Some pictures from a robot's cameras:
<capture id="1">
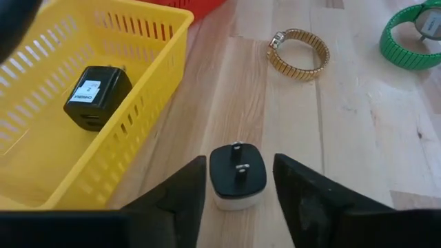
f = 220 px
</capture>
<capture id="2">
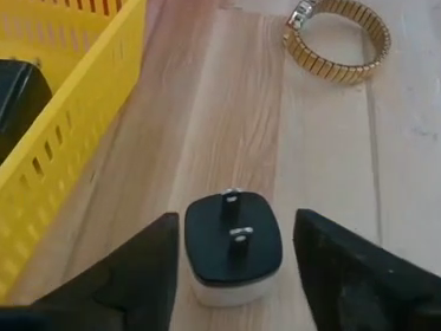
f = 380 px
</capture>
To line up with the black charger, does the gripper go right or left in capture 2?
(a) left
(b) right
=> a
